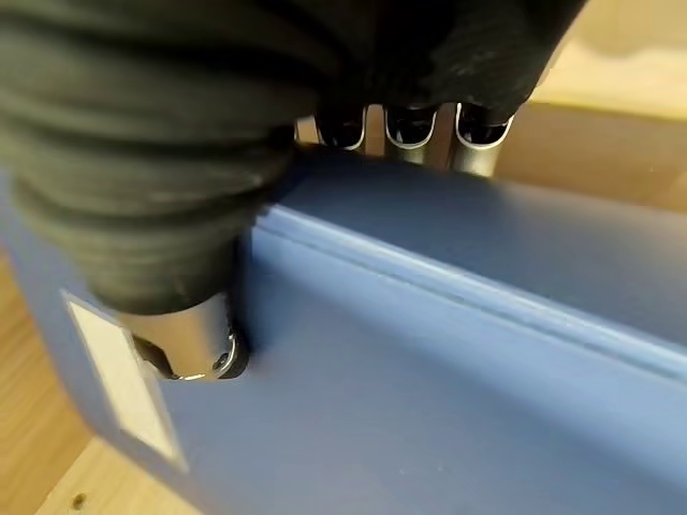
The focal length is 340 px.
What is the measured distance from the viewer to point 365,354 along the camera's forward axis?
0.272 feet

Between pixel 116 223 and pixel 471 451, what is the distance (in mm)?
95

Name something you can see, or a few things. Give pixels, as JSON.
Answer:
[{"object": "white spine label", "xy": [118, 381]}]

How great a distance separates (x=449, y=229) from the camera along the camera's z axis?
0.07 m

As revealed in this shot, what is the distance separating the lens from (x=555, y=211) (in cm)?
8.1

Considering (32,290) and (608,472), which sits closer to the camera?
(608,472)

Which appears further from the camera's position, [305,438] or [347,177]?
[305,438]

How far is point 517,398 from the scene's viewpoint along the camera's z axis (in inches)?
2.91

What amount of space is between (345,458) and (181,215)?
0.09m

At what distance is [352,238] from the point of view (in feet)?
0.23

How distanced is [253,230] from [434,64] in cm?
5.3

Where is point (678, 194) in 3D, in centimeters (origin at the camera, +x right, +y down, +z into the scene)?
(13.4, -3.0, 12.6)

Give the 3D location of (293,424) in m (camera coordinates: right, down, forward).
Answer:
(-0.011, 0.049, 0.111)

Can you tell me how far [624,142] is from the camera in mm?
143

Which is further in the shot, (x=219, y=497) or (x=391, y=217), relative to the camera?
(x=219, y=497)

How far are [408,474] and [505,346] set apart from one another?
0.06 meters

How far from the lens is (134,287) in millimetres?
70

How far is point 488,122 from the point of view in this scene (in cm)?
10.8
